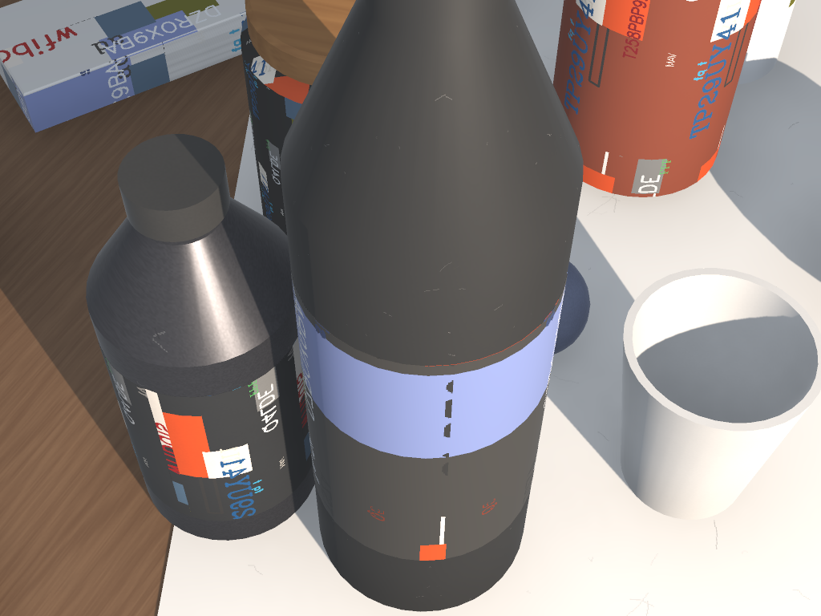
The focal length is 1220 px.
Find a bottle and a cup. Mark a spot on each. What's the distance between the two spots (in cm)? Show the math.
Bottle: at (203, 344), depth ≈ 35.7 cm
Cup: at (715, 374), depth ≈ 45.6 cm
Difference in the image plane ≈ 17.6 cm
Depth difference = 45.6 - 35.7 = 9.9 cm
Total distance = sqrt(difference in the image plane^2 + depth difference^2) = sqrt(17.6^2 + 9.9^2) = 20.2 cm
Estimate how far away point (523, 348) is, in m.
0.320
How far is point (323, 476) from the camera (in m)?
0.391
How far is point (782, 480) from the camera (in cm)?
46.2
